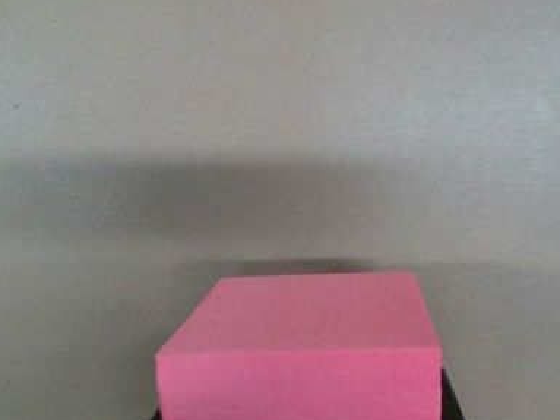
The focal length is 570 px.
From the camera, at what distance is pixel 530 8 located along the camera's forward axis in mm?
197

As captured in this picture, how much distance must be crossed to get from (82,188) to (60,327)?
2.21 inches

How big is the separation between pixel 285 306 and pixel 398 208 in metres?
0.08

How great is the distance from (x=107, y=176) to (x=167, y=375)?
0.12 metres

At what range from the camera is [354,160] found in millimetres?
213

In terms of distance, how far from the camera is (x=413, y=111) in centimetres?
20.8

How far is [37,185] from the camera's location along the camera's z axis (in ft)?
0.77

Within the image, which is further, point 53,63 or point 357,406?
point 53,63

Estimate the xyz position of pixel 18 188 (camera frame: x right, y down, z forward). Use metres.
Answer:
(-0.102, -0.009, 0.236)

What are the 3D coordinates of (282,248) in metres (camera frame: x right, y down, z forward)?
(0.002, 0.014, 0.221)

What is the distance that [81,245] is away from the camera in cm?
23.4

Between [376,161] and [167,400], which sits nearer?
[167,400]

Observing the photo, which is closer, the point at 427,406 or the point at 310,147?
the point at 427,406

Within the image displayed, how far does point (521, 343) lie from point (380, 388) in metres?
0.12

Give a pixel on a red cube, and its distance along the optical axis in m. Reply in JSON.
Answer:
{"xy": [301, 365], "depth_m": 0.119}

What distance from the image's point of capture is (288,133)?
0.709 ft

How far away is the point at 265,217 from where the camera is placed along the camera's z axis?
221 millimetres

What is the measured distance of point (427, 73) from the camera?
0.674 ft
